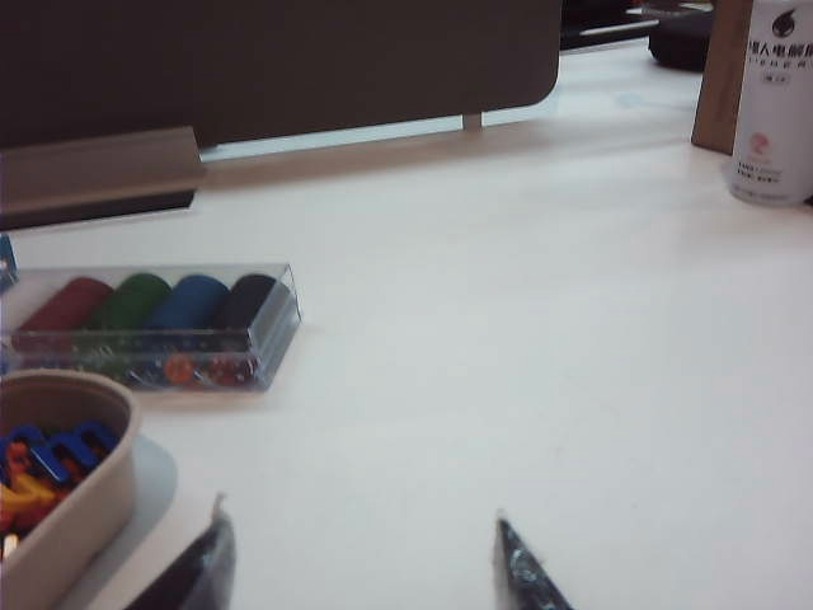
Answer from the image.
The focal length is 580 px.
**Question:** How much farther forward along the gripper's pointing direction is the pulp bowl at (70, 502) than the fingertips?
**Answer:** The pulp bowl at (70, 502) is 8.2cm ahead.

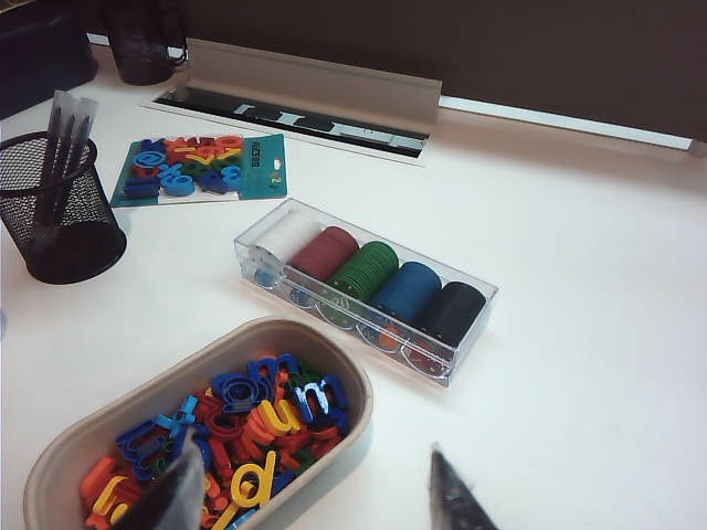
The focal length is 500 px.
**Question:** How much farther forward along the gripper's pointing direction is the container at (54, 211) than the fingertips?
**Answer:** The container at (54, 211) is 28.4cm ahead.

